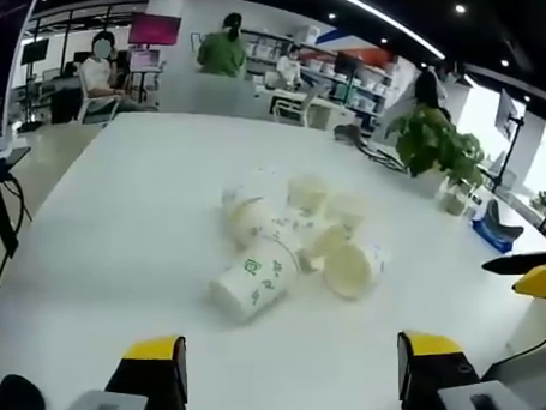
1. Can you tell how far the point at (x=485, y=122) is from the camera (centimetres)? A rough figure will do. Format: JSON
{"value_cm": 359}
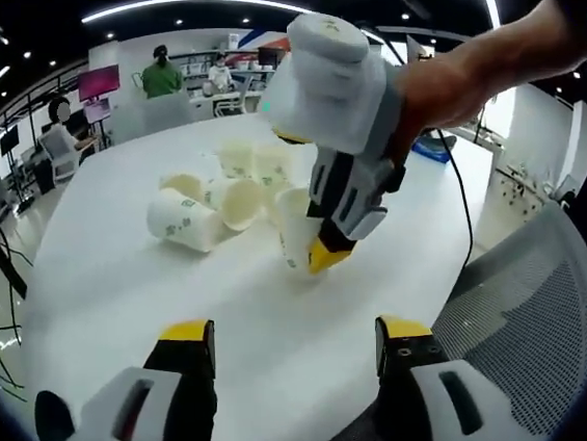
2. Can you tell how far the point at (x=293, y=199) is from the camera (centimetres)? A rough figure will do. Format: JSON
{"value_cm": 22}
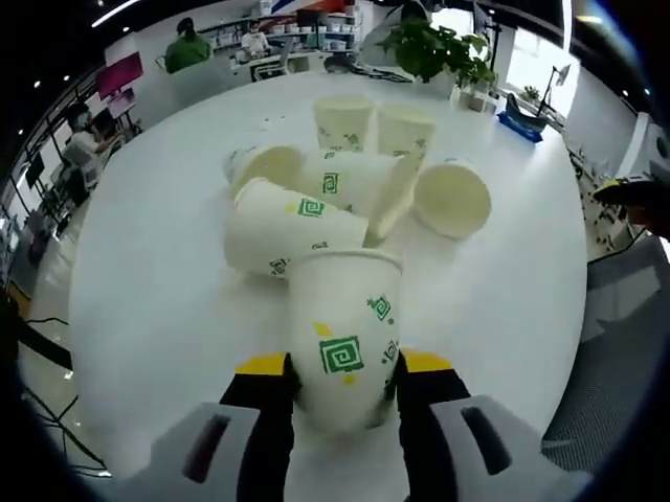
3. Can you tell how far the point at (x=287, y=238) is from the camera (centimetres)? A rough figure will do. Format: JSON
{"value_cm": 13}
